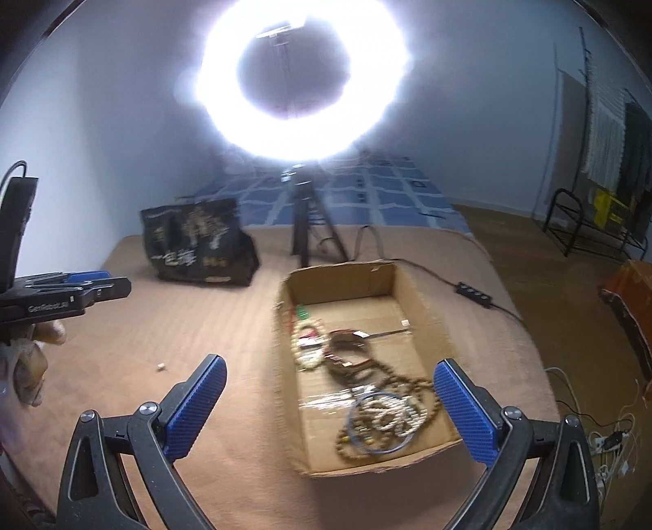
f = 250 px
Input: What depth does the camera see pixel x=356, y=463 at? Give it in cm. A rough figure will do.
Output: 20 cm.
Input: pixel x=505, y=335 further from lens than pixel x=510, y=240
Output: No.
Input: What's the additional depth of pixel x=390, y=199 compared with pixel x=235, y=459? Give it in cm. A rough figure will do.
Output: 55 cm.
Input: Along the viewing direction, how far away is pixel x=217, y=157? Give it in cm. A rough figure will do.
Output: 101 cm.
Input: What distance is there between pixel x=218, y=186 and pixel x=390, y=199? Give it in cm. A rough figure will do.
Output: 73 cm.
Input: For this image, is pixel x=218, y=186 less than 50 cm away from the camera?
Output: No.
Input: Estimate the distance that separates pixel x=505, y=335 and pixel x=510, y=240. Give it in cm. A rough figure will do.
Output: 128 cm.
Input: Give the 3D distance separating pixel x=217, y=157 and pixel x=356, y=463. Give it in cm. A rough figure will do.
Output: 125 cm.
